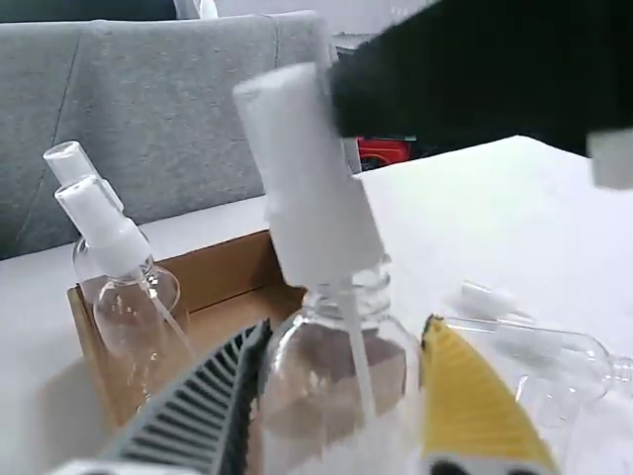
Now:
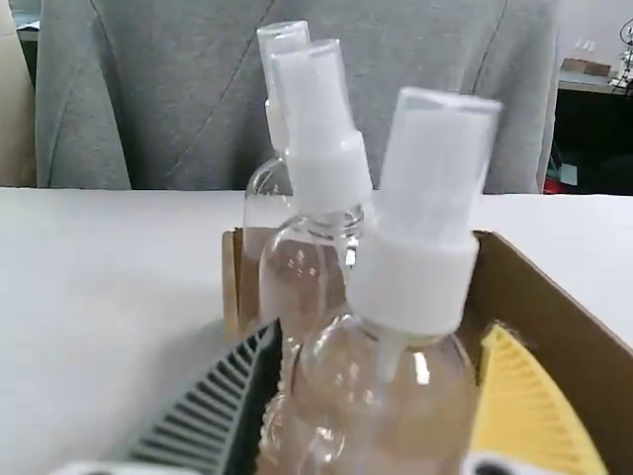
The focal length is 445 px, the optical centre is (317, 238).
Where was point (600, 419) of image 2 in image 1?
hidden
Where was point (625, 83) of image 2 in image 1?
hidden
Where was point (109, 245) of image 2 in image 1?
out of view
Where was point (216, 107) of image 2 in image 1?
[45, 171]
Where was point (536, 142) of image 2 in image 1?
hidden
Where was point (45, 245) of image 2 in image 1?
out of view
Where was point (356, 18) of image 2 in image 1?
[151, 73]
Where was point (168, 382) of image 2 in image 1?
[53, 413]
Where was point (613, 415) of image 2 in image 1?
hidden
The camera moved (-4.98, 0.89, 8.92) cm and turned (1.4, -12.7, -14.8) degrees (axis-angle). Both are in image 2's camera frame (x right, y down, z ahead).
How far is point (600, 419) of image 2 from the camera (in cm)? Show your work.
Same point in image 1: hidden, so can't triangulate
Depth by eye ≈ 18.3 cm
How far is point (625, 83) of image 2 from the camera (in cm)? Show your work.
Same point in image 1: hidden, so can't triangulate
Depth by eye ≈ 186.1 cm
